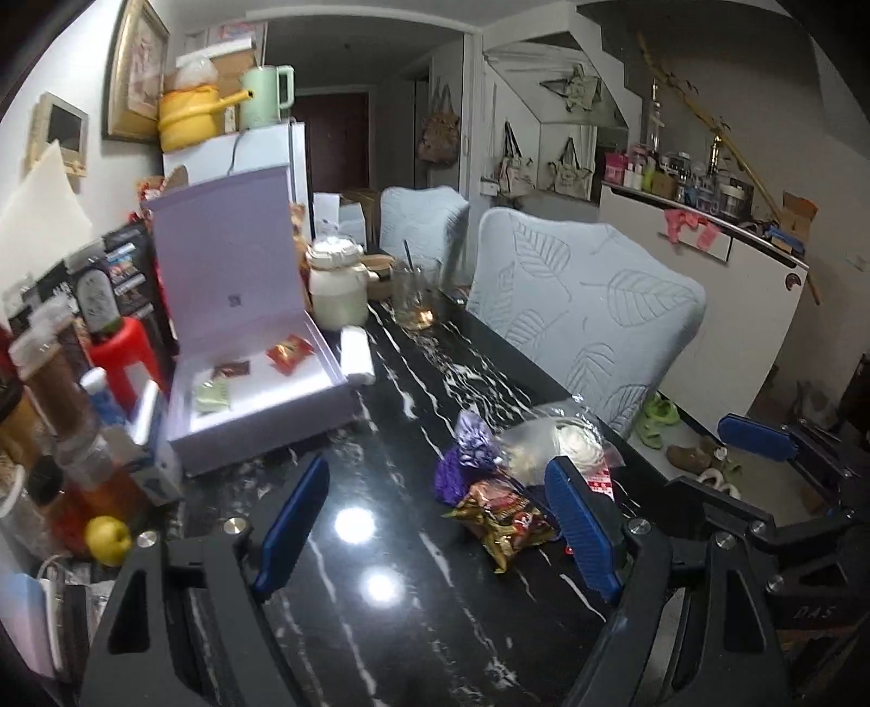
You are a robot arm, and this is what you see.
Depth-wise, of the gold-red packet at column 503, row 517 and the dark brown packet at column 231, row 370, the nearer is the gold-red packet.
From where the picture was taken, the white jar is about 49.5 centimeters away.
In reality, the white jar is 9.8 centimeters wide.
